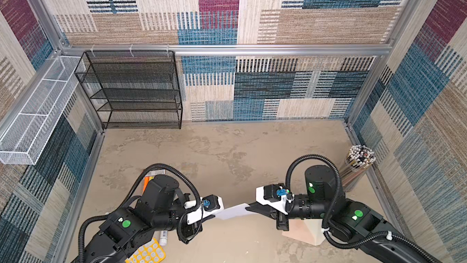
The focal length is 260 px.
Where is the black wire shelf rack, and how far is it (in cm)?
(126, 89), 111.7 cm
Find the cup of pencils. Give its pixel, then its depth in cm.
(360, 158), 86.2 cm
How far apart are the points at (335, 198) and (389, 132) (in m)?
0.667
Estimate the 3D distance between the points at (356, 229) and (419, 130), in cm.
56.1
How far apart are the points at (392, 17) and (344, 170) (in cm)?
54.7
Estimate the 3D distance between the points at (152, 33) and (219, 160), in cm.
54.0
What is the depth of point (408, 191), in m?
0.907
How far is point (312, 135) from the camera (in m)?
1.172
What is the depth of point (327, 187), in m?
0.527
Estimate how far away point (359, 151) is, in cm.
87.8
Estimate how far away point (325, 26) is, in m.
0.917
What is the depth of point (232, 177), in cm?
104.7
